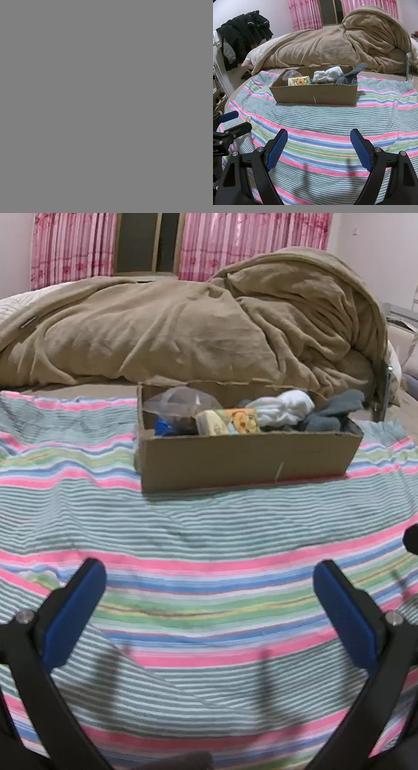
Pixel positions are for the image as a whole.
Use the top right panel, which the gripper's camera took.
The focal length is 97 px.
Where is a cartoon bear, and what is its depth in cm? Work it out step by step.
Pixel: (298, 81)
Endpoints: (287, 82), (309, 80)
Span in the image = √((309 − 287)² + (82 − 80)²) = 22 px
True span ≈ 6.5 cm
Depth = focal length × true span / span in the image = 97 × 6.5 / 22 = 28.7 cm
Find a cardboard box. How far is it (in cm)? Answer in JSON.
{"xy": [315, 94], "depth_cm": 25.2}
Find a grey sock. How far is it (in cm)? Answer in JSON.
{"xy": [353, 72], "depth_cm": 21.9}
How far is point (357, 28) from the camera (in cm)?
40.5
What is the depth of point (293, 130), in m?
0.237
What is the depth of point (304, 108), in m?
0.266
